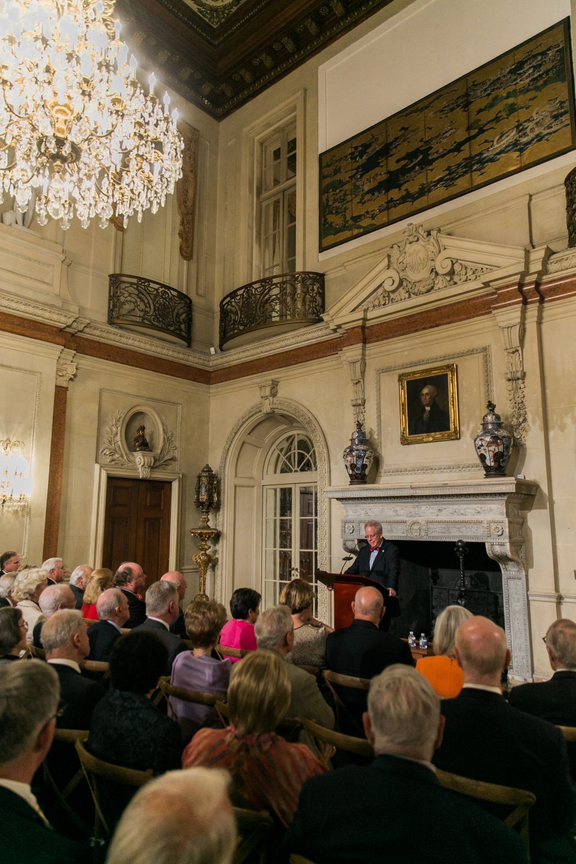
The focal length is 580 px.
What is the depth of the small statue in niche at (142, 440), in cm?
835.9
